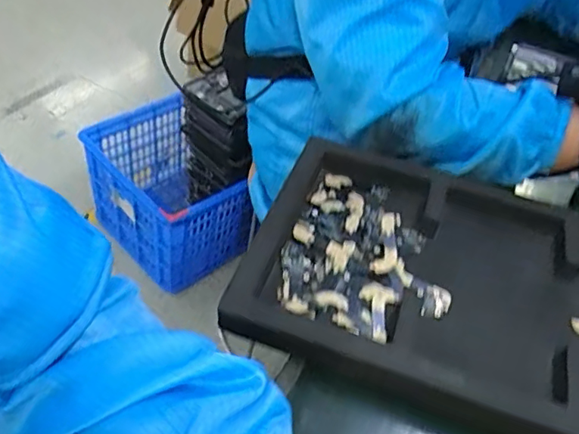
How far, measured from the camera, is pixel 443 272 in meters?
0.45

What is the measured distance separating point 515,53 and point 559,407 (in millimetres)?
506

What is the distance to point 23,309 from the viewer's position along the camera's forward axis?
0.876ft

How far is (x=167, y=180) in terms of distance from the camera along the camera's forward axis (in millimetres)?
1470

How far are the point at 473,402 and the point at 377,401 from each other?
0.07 meters

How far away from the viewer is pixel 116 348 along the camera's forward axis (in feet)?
1.01

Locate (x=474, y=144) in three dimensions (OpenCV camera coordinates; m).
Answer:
(0.168, -0.066, 0.499)

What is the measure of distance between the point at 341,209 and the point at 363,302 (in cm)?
10.1

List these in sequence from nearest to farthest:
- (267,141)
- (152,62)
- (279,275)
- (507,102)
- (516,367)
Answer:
(516,367), (279,275), (507,102), (267,141), (152,62)

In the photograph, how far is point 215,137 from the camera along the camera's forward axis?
116.0 centimetres

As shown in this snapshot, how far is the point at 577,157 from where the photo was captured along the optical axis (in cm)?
49.6

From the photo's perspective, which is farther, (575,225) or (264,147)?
(264,147)

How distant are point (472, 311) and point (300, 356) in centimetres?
13.8

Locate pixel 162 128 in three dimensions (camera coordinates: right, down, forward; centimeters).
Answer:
(-32.0, -22.4, 136.6)

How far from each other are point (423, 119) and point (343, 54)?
0.313 feet

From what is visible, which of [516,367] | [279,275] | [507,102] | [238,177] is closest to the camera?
[516,367]

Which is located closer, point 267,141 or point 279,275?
point 279,275

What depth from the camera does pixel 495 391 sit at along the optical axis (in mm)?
355

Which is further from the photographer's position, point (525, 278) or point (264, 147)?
point (264, 147)

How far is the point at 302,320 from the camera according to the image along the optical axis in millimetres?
377

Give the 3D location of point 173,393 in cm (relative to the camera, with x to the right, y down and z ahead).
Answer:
(-6.0, 9.1, 28.0)

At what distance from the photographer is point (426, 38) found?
506mm

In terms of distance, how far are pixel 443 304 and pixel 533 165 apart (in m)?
0.17
